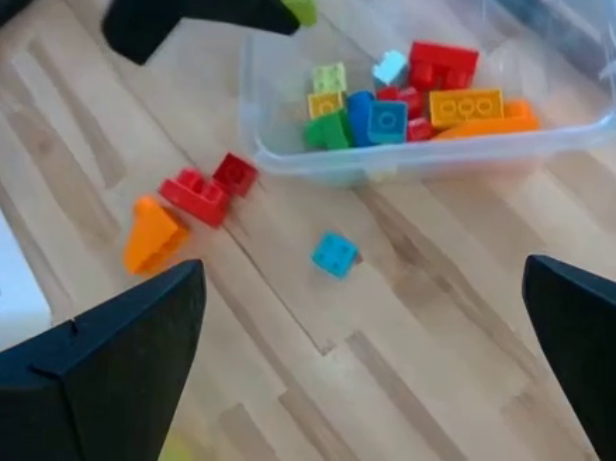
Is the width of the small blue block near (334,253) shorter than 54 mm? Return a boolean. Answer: True
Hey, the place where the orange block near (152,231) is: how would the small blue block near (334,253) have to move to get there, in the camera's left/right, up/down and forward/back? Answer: 176 mm left / 19 mm up / 26 mm forward.
